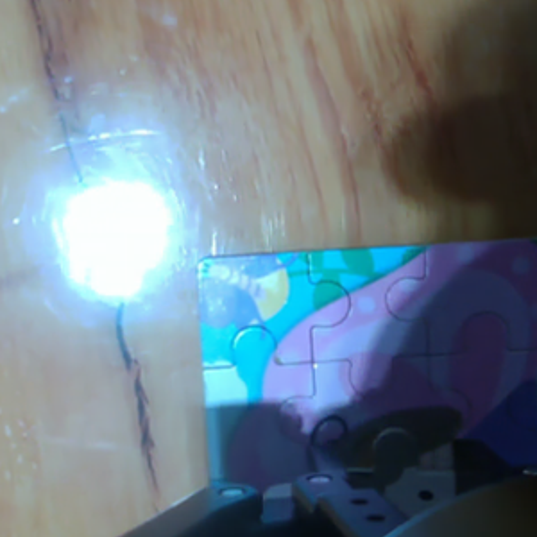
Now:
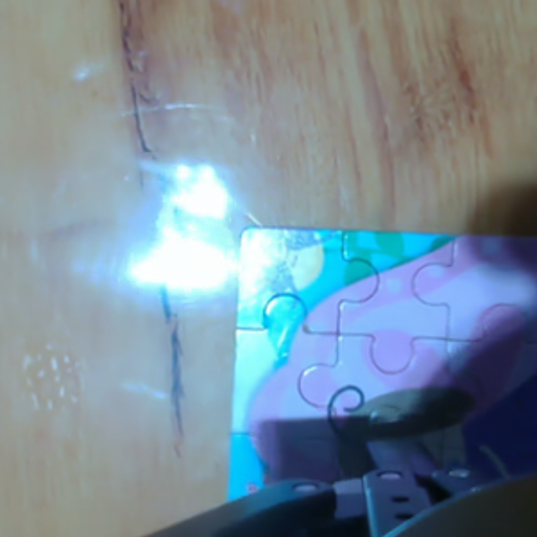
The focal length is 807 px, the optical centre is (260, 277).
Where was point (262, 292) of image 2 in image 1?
[226, 326]
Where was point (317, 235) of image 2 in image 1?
[280, 259]
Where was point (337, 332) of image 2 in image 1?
[311, 360]
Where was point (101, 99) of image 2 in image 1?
[27, 133]
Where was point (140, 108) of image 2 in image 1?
[72, 139]
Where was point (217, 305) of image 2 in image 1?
[179, 345]
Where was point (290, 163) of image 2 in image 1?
[244, 185]
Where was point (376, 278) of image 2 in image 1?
[347, 299]
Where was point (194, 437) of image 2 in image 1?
[170, 489]
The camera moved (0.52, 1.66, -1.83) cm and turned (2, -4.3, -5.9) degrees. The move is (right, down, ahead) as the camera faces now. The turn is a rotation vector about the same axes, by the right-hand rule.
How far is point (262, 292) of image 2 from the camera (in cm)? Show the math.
Same point in image 1: (226, 326)
Lens distortion: small
With the camera's turn undone = (226, 326) rotated by (-2, 4.3, 5.9) degrees = (280, 354)
Shift in y = 354 - 292 = 62 px
Pixels from centre = 354 - 277 = 77 px
Depth = (focal length × move down - pixels from centre × move ahead) / shift = (807 × 1.66 - 77 × (-1.83)) / 62 = (1339.62 - (-140.91)) / 62 = 1480.53 / 62 = 23.9 cm
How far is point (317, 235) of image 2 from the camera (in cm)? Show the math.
Same point in image 1: (280, 259)
Lens distortion: small
With the camera's turn undone = (280, 259) rotated by (-2, 4.3, 5.9) degrees = (341, 292)
Shift in y = 292 - 235 = 57 px
Pixels from centre = 292 - 277 = 15 px
Depth = (focal length × move down - pixels from centre × move ahead) / shift = (807 × 1.66 - 15 × (-1.83)) / 57 = (1339.62 - (-27.45)) / 57 = 1367.07 / 57 = 24.0 cm
